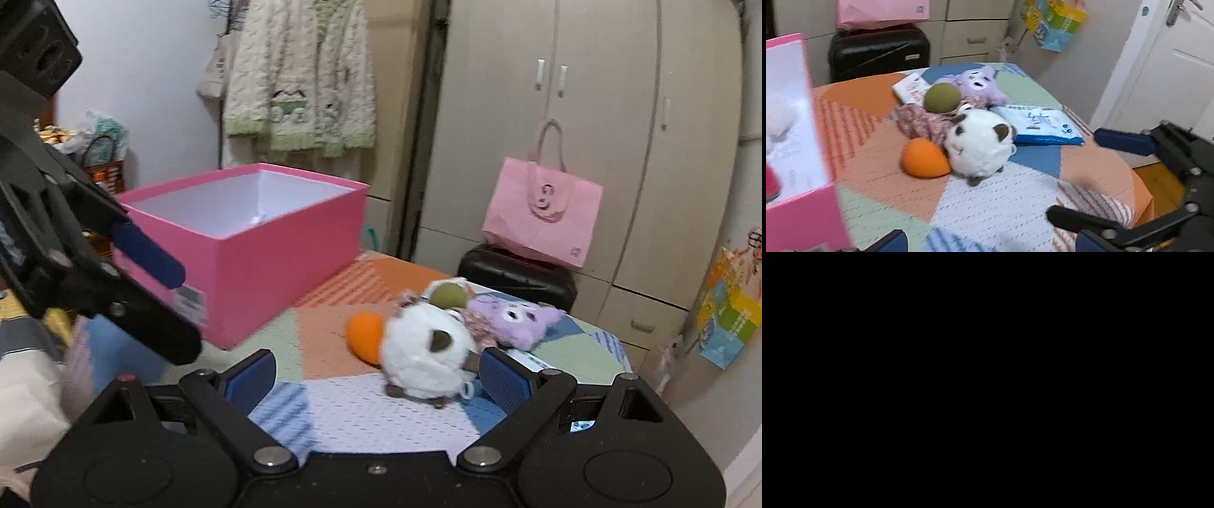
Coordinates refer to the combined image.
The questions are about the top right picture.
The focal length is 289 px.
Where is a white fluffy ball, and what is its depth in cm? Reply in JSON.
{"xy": [771, 121], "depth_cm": 27.4}
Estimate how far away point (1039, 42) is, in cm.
98.5
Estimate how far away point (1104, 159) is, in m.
0.399
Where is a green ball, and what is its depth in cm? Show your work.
Pixel: (941, 98)
Opposite edges: (923, 98), (962, 98)
Size in pixels = 962 - 923 = 39 px
Real size: about 4.8 cm
Distance from the camera = focal length * real size / size in pixels = 289 * 4.8 / 39 = 35.6 cm
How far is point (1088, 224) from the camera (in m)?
0.165
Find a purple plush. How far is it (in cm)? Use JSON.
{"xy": [977, 84], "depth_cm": 40.3}
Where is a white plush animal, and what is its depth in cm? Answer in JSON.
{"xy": [979, 148], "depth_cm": 28.4}
